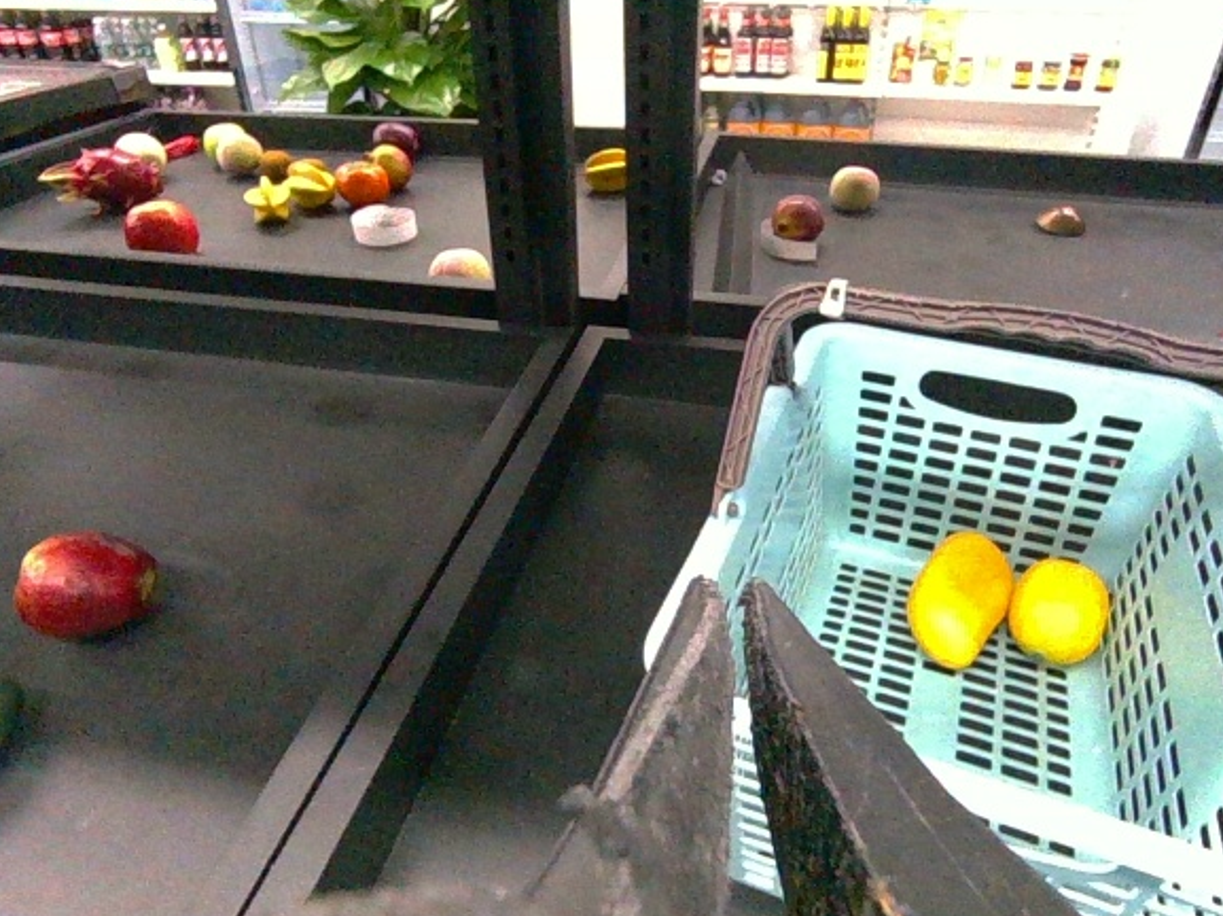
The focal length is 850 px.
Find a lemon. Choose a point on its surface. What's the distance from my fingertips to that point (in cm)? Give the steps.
Where the fingertips would meet: pixel (726, 579), depth ~ 10.2 cm
Lemon: pixel (1058, 609), depth ~ 57.3 cm
Ahead = object depth - fingertip depth = 57.3 - 10.2 = 47.1 cm
Right of the fingertips ~ 27.5 cm
Down from the fingertips ~ 10.7 cm
Total distance = sqrt(ahead**2 + right**2 + down**2) = sqrt(47.1**2 + 27.5**2 + 10.7**2) = 55.6 cm
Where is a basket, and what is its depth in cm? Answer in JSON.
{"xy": [904, 439], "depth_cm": 64.1}
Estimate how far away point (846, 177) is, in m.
1.438
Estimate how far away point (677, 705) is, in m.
0.073
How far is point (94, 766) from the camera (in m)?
0.531
